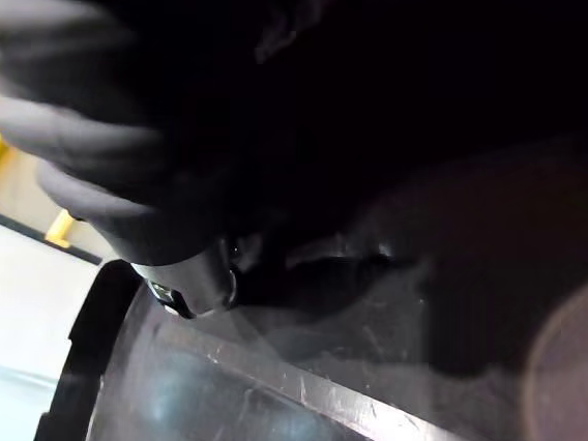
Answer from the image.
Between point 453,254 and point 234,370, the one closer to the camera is point 453,254.
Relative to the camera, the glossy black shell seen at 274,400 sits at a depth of 81mm.
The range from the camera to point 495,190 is 64mm.
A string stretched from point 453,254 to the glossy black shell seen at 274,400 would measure 57mm.
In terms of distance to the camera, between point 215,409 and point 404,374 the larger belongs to point 215,409.
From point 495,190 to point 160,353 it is 120mm.
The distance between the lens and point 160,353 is 118mm.
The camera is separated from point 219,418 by 89mm.
